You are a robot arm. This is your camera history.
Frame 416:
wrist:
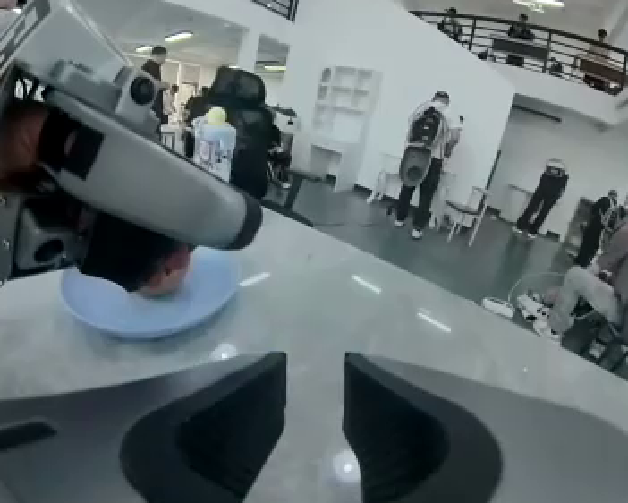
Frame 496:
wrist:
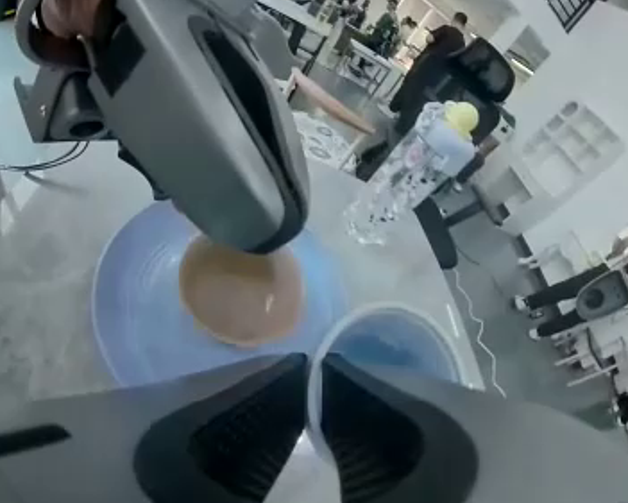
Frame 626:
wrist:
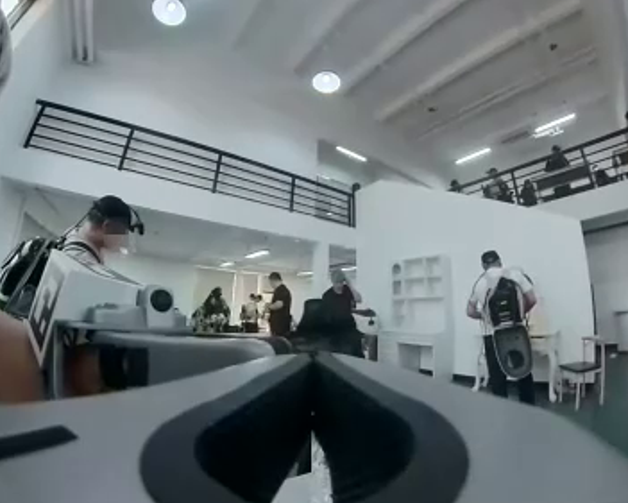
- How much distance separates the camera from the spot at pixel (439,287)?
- 395.1 centimeters
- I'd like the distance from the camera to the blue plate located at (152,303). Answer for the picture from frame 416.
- 33.7 centimeters
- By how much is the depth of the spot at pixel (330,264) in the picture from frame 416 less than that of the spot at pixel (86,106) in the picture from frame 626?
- 272.2 centimeters
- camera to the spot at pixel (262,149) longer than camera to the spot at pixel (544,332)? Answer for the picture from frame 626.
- Yes
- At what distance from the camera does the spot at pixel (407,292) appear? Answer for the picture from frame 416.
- 48.0 centimeters
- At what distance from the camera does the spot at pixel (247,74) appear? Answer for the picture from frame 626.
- 500.4 centimeters
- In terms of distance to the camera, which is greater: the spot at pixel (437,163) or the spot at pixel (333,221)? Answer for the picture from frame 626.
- The spot at pixel (437,163)
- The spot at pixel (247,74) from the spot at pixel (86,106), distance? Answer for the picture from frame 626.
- 327.7 centimeters
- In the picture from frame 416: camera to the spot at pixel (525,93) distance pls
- 339.9 centimeters
